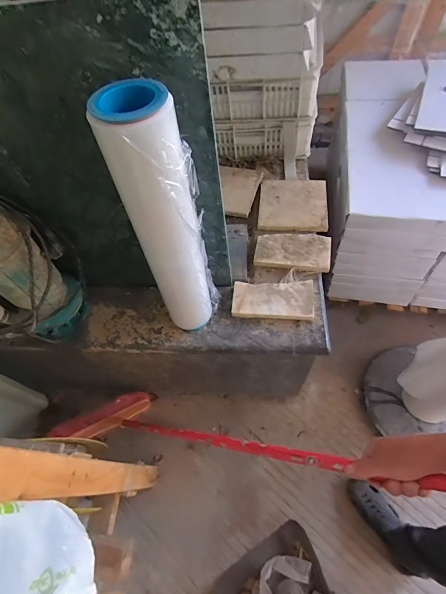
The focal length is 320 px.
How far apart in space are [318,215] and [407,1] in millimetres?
1706

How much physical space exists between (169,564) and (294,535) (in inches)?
15.92

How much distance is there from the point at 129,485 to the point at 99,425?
20.8 cm

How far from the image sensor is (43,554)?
43.5 cm

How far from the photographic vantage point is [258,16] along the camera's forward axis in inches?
31.70

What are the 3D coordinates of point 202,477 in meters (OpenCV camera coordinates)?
(-0.073, 0.632, 1.129)

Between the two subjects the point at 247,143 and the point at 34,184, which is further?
the point at 247,143

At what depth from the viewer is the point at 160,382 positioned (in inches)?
44.36

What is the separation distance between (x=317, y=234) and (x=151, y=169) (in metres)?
0.639

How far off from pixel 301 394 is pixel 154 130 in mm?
1110

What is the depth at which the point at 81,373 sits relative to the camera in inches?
43.09

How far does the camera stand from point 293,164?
44.46 inches

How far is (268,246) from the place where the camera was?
3.000 feet

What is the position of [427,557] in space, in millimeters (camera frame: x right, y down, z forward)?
(518, 659, 814)

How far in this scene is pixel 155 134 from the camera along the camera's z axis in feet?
1.265

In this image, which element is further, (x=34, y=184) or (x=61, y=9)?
(x=34, y=184)

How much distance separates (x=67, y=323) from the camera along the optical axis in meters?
0.844

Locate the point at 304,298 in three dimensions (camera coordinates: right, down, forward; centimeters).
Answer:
(20.7, 0.4, 81.8)

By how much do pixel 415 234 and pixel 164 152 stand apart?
88.9 cm

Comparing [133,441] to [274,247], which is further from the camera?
[133,441]

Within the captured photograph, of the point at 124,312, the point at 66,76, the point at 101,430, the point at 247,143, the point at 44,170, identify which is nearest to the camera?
the point at 66,76

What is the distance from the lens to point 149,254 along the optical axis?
1.924 ft

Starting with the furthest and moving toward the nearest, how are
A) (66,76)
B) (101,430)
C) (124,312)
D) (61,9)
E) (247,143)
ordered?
(247,143) > (101,430) > (124,312) > (66,76) > (61,9)
